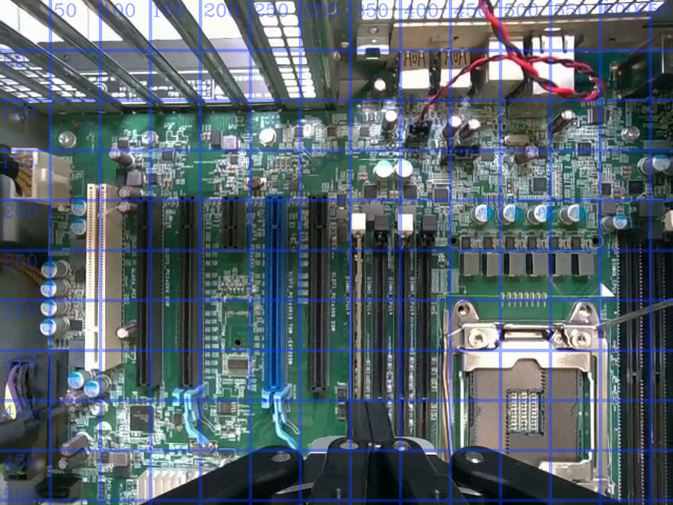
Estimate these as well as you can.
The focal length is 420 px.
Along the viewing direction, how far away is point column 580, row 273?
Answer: 19 centimeters
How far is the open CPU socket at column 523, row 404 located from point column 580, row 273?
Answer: 7 centimeters
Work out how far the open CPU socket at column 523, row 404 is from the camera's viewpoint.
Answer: 19 centimeters
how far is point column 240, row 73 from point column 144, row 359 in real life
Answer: 15 centimeters
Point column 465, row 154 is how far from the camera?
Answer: 19 centimeters
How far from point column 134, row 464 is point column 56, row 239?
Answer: 12 centimeters
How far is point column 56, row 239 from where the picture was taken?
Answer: 20 centimeters
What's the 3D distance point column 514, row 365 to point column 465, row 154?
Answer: 10 centimeters
